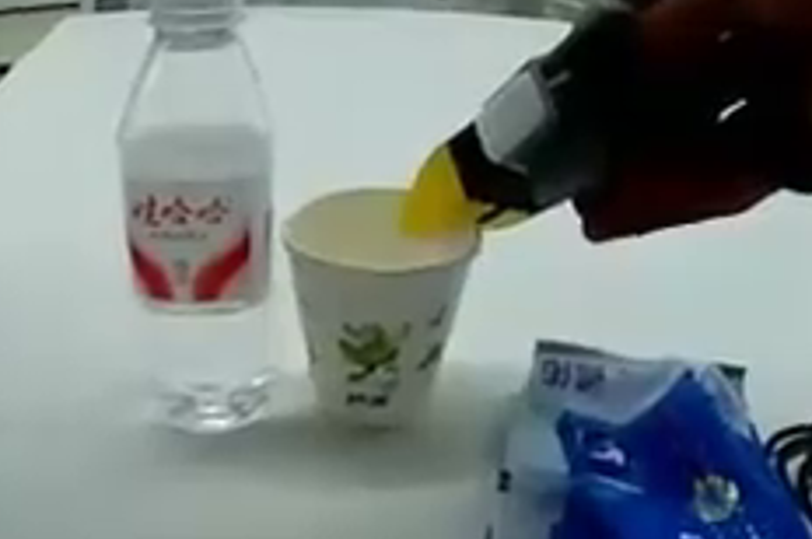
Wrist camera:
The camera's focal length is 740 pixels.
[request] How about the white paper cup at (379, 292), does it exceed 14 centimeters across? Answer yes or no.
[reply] no
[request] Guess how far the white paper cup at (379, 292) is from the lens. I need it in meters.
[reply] around 0.258 meters
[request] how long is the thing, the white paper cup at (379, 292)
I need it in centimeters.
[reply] around 9.3 centimeters
